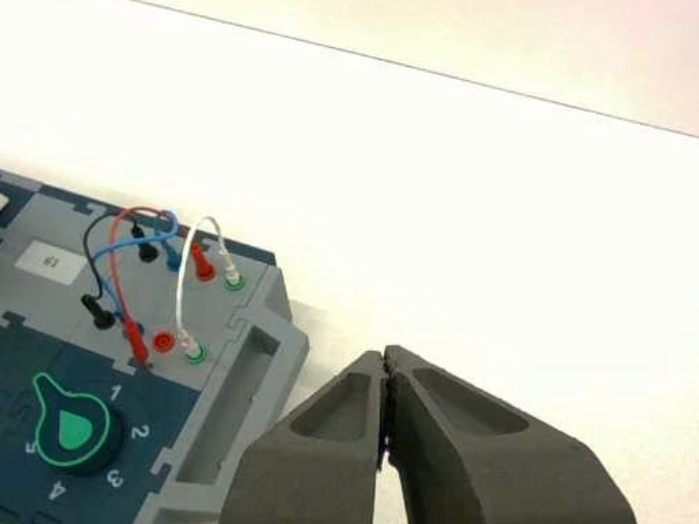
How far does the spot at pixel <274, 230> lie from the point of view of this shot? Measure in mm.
532
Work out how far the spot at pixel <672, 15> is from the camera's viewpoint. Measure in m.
0.502
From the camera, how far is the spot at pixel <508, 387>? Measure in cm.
44.5
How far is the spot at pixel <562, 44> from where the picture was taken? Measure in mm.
563
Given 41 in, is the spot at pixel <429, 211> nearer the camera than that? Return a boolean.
true
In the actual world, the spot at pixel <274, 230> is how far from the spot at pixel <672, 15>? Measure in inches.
15.4
